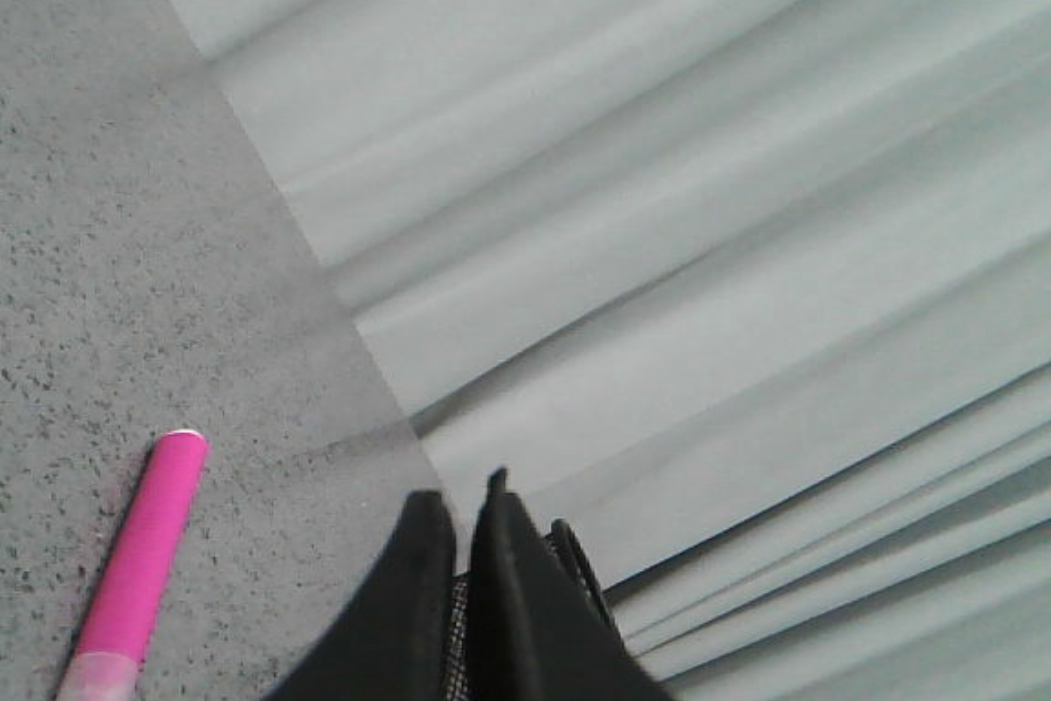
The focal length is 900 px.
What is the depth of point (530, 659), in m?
0.077
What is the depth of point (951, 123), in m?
0.656
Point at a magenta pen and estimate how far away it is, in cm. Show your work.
Pixel: (141, 577)
Edge pixels: (94, 596), (156, 618)
Apparent span = sqrt((156 - 94)**2 + (618 - 596)**2) = 66 px
True span ~ 1.6 cm
Distance from the camera = focal length * true span / apparent span = 900 * 1.6 / 66 = 21.8 cm
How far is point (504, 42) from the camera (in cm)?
59.1
